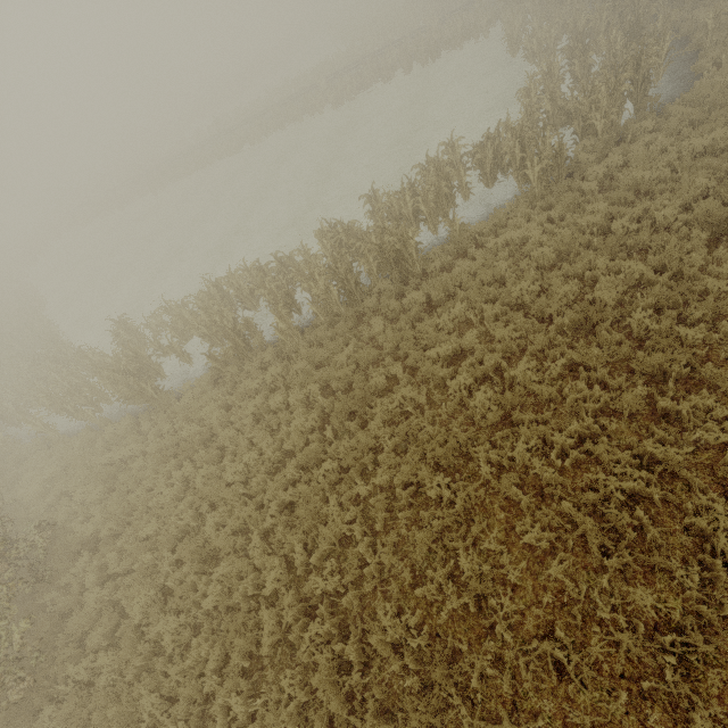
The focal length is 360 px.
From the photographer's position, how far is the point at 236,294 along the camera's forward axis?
13.8 meters

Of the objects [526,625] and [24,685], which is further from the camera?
[24,685]

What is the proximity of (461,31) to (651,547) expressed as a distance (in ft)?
98.5

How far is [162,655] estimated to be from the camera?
7.61 m

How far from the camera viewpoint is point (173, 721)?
21.5ft

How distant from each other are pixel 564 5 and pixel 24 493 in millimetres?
30925

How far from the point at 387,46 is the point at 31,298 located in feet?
112

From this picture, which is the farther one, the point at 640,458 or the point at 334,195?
the point at 334,195

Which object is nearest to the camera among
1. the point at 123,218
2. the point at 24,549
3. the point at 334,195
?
the point at 24,549

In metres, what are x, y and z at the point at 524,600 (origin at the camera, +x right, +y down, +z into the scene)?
(2.54, 3.73, 5.75)

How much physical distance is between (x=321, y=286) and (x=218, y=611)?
8657mm

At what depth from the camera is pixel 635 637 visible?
5.01 metres

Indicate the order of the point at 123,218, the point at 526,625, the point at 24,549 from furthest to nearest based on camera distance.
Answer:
the point at 123,218
the point at 24,549
the point at 526,625

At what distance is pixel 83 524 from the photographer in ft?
34.0

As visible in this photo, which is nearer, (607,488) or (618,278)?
(607,488)

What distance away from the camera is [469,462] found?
7.24m

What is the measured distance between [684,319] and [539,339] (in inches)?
107

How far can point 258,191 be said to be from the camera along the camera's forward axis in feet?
82.6

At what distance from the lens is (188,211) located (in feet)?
97.0

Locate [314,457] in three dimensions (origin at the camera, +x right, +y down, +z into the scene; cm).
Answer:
(-118, 224, 870)

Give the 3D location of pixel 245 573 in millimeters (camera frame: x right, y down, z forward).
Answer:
(-2535, 4475, 7762)

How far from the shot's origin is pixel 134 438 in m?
12.2
